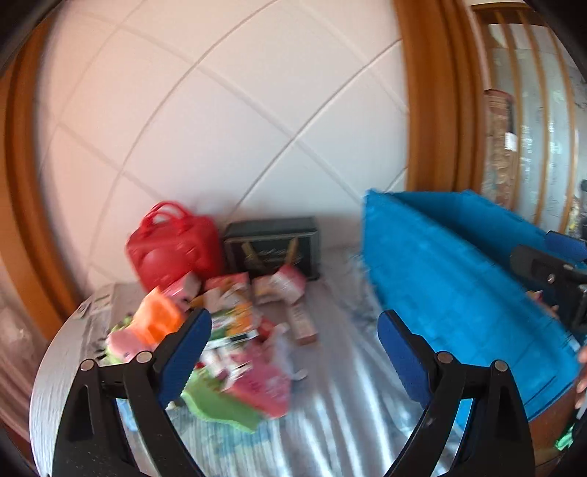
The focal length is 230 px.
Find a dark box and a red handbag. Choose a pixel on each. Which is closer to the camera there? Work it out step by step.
Dark box: at (272, 250), depth ≈ 73.3 cm
Red handbag: at (172, 246), depth ≈ 62.4 cm
Depths: 62.4 < 73.3
Answer: red handbag
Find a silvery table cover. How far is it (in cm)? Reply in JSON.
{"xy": [338, 411], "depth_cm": 36.5}
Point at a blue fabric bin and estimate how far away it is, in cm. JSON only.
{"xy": [459, 286], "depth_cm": 26.8}
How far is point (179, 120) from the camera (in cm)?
66.8
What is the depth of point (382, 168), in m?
0.902
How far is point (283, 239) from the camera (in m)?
0.718
